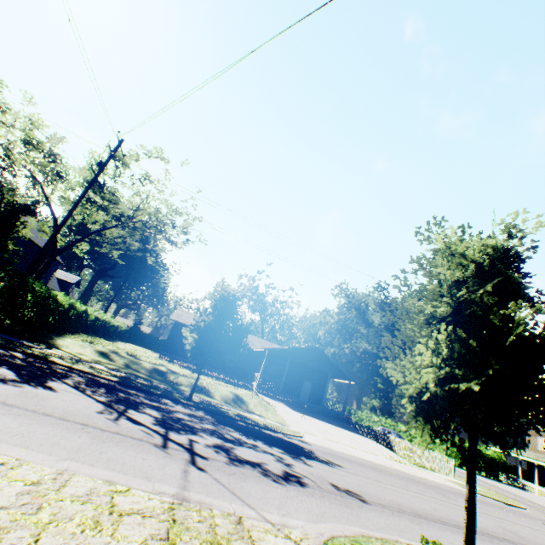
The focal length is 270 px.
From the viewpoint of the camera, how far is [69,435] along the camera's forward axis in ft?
16.7

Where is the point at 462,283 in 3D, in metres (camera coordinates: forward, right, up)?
(5.76, 4.02, -0.24)

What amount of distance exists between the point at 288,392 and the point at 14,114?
33.4 meters

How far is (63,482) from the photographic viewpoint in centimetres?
360

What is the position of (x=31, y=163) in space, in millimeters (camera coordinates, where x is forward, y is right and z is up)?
(20234, -17863, 8062)

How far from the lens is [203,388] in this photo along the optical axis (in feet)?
61.9

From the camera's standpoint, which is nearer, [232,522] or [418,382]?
[232,522]

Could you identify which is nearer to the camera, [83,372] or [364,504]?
[364,504]

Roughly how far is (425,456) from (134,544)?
2670 cm

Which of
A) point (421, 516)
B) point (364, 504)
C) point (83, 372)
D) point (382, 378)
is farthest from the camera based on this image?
point (382, 378)

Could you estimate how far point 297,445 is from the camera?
12016 mm

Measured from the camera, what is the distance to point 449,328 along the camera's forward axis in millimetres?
5203

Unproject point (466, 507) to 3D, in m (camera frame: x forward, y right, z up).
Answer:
(4.90, 3.48, -4.22)

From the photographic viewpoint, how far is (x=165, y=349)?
29.9 metres

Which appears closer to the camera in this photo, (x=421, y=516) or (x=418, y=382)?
(x=418, y=382)

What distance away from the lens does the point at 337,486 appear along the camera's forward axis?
312 inches

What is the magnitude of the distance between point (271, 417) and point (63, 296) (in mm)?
18471

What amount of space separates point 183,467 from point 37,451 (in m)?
2.50

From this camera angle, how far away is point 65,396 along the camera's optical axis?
746cm

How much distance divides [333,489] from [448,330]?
564 cm

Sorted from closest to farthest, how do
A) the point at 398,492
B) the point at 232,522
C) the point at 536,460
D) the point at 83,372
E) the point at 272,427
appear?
the point at 232,522, the point at 398,492, the point at 83,372, the point at 272,427, the point at 536,460

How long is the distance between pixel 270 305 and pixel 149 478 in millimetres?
58409

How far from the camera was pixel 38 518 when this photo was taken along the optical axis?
9.20 ft
